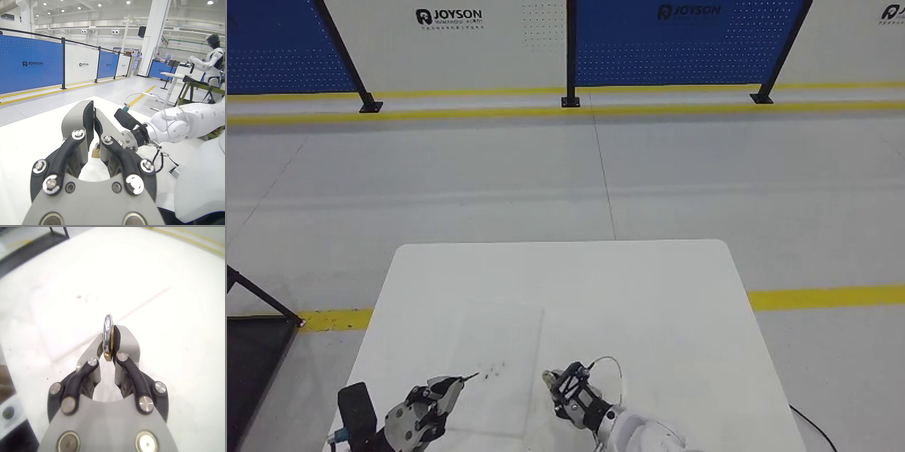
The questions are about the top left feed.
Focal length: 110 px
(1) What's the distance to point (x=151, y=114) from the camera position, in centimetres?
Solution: 242.3 centimetres
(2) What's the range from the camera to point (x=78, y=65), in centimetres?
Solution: 283.7 centimetres
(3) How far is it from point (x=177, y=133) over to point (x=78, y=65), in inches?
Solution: 119.5 inches
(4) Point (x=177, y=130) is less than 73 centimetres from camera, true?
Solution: Yes
